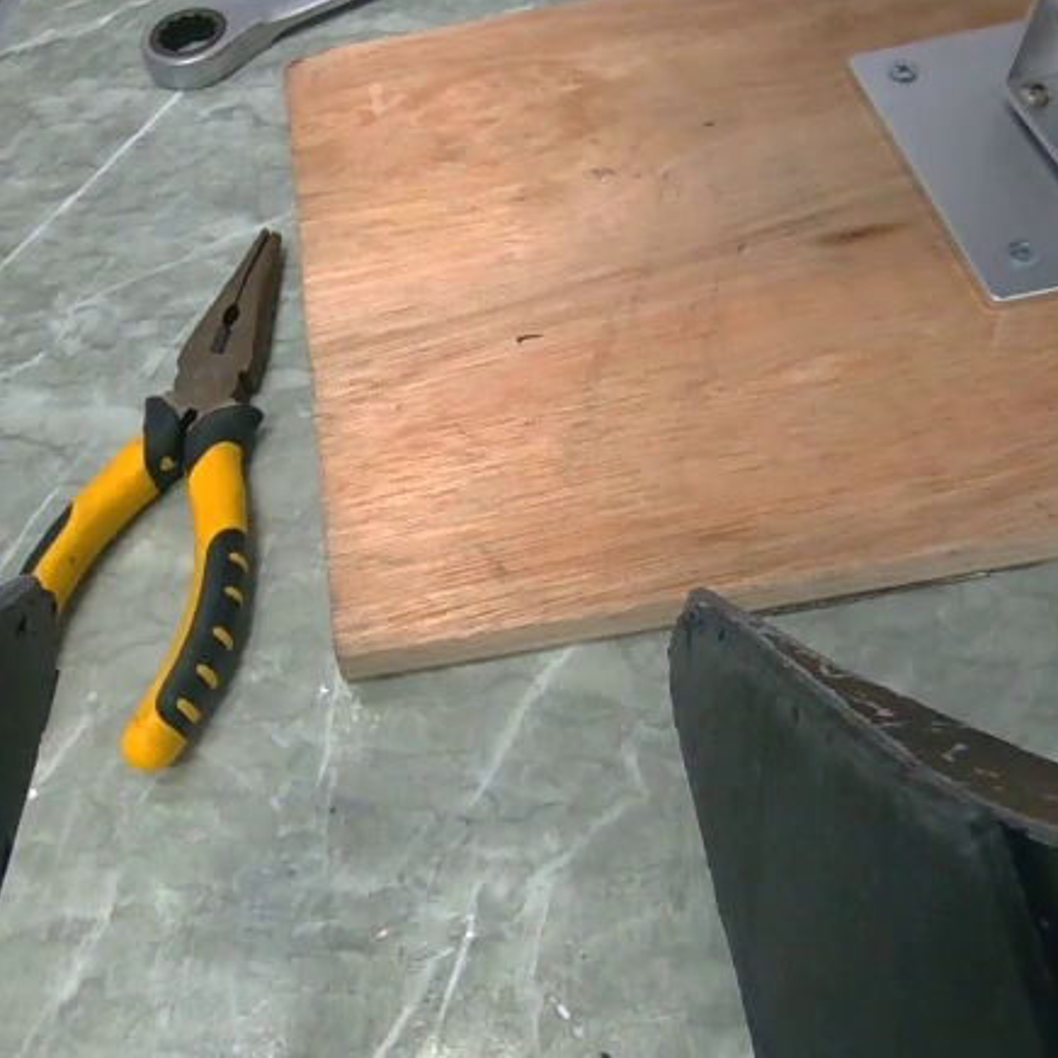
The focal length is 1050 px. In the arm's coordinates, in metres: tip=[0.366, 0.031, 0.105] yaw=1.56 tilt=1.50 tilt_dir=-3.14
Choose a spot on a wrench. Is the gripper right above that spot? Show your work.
Wrench: pixel (205, 40)
Where the gripper would land: (436, 809)
Error right in the image ≈ -0.084 m
Error up in the image ≈ 0.283 m
Image right, in the arm's axes = (cos(yaw), sin(yaw)) = (cos(1.56), sin(1.56)) = (0.011, 1.000)
Image up, in the arm's axes = (-sin(yaw), cos(yaw)) = (-1.000, 0.011)
Move = error right × image right + error up × image up = -0.084 × (0.011, 1.000) + 0.283 × (-1.000, 0.011) = (-0.284, -0.081) m
New position = tip + move = (0.366, 0.031) + (-0.284, -0.081) = (0.082, -0.050) m
Length of the move = √((-0.284)² + (-0.081)²) = 0.295 m
Lined up (within 0.02 m)? 0.295 ≥ 0.02, so no
